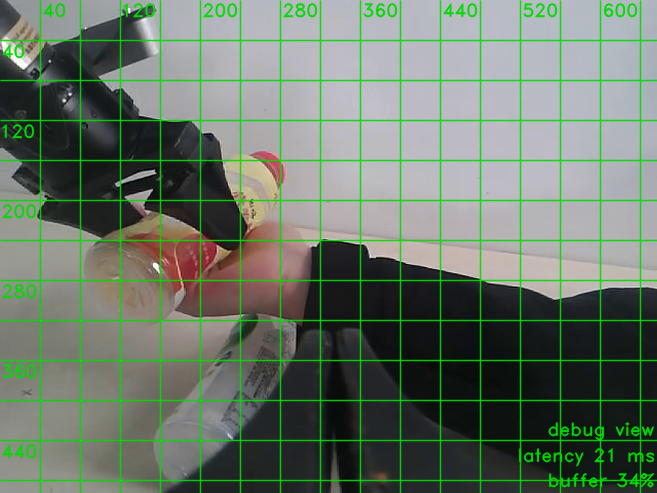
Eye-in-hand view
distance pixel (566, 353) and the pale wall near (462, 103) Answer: 40.7 centimeters.
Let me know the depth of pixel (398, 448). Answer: 7.1 centimeters.
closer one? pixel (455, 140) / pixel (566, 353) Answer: Pixel (566, 353).
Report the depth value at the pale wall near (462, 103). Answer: 63.5 centimeters.
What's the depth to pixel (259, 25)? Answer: 63.8 centimeters.
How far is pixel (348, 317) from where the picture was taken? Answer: 31.6 centimeters.
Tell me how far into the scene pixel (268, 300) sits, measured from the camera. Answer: 31.7 centimeters.
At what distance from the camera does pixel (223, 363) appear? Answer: 35.5 centimeters.
